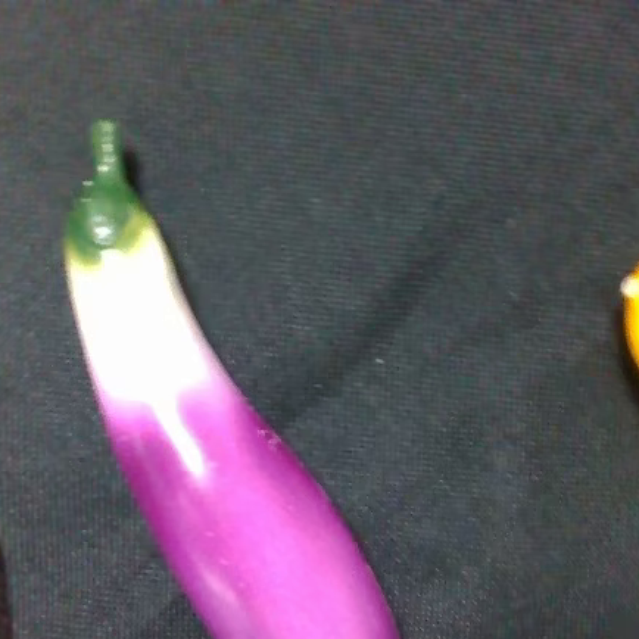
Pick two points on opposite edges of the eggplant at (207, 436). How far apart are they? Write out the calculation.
Physical size: about 3.9 cm
Opposite edges: (129, 482), (253, 411)
Size in pixels = sqrt((253 - 129)^2 + (482 - 411)^2) = 143 px
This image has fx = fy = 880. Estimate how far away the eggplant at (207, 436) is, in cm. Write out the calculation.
Depth = focal length * physical size / size in pixels = 880 * 3.9 / 143 = 24.0 cm
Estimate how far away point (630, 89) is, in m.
0.279
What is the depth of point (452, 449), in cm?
28.6
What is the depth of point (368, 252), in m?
0.277
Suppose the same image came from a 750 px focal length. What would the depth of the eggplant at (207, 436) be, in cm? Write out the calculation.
Depth = focal length * physical size / size in pixels = 750 * 3.9 / 143 = 20.5 cm
